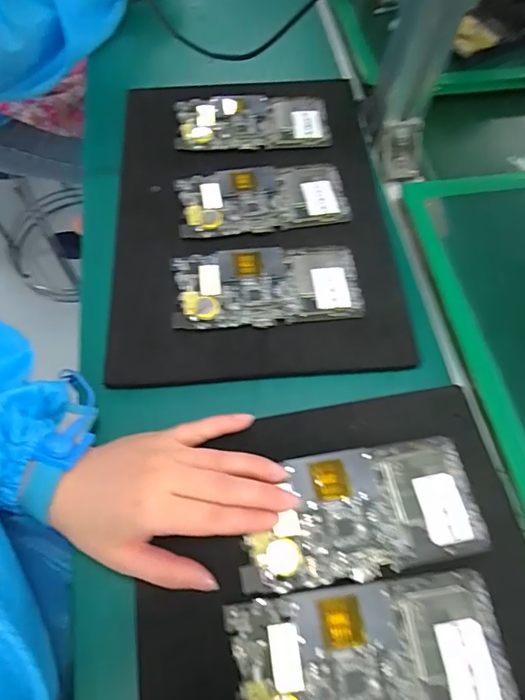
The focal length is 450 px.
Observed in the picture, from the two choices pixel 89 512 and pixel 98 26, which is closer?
pixel 89 512

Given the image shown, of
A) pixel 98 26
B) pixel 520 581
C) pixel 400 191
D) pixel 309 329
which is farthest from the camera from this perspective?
pixel 98 26

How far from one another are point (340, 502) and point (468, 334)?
198mm

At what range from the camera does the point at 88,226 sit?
399 millimetres

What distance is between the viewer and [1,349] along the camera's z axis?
336 millimetres

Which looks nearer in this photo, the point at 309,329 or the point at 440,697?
the point at 440,697

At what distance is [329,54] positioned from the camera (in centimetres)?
50.8

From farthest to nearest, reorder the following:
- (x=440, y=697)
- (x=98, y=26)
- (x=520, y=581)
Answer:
(x=98, y=26) > (x=520, y=581) > (x=440, y=697)

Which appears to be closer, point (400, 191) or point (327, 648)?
point (327, 648)

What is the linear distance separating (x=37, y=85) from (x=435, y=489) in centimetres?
60.3

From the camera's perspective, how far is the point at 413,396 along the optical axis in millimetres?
342

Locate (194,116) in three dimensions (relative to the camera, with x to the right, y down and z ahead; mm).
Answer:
(-70, -240, 451)

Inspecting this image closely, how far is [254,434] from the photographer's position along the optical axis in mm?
314

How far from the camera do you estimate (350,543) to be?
29.2 cm

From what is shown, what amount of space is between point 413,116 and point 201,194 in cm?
21.6

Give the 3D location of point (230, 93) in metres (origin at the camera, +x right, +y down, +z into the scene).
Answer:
(-0.035, -0.274, 0.470)

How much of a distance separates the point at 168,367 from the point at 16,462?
4.78 inches

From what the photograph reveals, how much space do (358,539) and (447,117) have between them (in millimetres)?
435

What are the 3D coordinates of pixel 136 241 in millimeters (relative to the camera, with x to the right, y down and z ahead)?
(-115, -98, 402)

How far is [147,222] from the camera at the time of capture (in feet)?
1.34

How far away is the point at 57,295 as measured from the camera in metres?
1.15

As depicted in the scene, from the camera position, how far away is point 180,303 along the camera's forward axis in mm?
372

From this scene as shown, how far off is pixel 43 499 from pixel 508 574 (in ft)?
0.97
